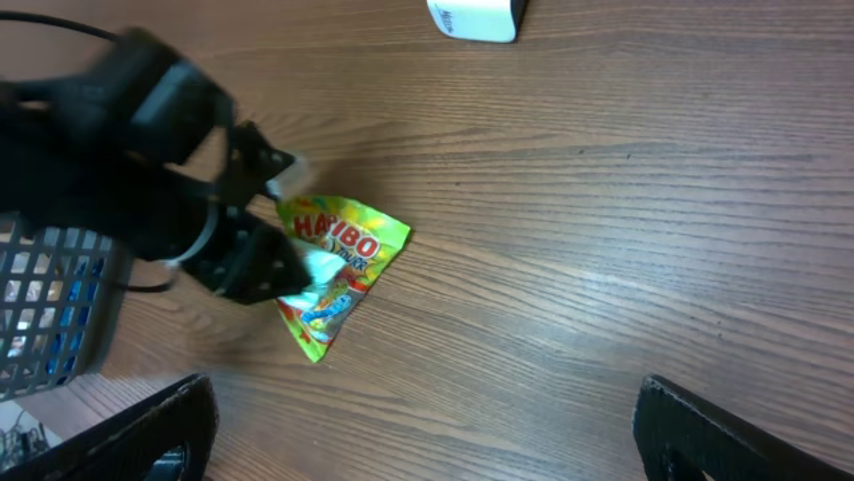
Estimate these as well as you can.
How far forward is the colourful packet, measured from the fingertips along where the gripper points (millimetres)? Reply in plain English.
I'd say 353mm.
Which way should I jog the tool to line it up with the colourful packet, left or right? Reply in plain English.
Should be left.
